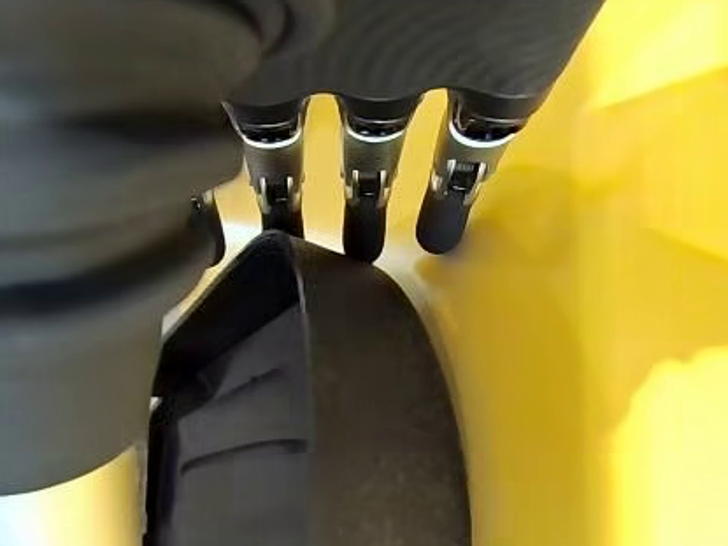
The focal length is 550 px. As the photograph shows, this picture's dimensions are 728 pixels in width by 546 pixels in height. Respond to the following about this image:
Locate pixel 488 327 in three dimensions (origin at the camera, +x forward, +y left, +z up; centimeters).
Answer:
(14.3, -3.1, -1.4)

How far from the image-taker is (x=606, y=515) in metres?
0.11

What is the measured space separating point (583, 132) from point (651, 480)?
0.08 m

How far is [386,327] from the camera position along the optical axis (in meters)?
0.13

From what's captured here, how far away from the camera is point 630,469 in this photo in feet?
0.37

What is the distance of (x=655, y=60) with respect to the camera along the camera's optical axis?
0.13m

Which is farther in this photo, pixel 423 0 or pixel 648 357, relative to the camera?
pixel 648 357

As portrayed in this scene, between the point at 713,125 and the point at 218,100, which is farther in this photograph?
the point at 713,125

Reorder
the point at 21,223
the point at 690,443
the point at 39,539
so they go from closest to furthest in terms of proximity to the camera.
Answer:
1. the point at 21,223
2. the point at 39,539
3. the point at 690,443

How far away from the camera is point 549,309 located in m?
0.13

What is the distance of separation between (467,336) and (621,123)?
59 mm

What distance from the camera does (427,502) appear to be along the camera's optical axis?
0.371 feet

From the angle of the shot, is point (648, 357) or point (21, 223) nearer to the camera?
point (21, 223)

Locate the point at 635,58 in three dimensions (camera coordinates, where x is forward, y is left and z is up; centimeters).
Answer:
(13.6, -6.0, 4.7)

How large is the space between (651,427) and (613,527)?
0.02 m

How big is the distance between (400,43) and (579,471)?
9.2cm

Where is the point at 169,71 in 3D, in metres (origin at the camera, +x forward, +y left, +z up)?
(0.050, 0.017, 0.018)

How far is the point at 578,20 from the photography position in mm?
84

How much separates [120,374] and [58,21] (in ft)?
0.12

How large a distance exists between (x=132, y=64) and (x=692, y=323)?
0.366ft

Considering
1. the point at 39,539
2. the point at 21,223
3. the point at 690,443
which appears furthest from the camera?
the point at 690,443

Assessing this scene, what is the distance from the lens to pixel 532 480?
0.406 feet

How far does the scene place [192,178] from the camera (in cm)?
5.5
